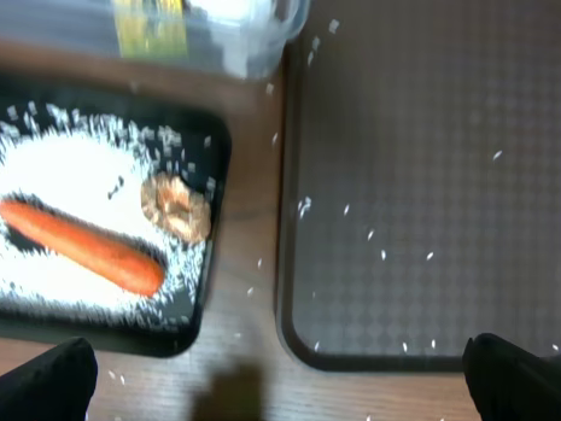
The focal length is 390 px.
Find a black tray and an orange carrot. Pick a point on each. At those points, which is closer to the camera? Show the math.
Black tray: at (440, 83), depth: about 35.5 cm
Orange carrot: at (124, 265), depth: about 29.1 cm
Depths: 29.1 < 35.5
Closer: orange carrot
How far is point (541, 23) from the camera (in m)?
0.369
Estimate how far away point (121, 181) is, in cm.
31.8
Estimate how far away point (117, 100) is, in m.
0.321
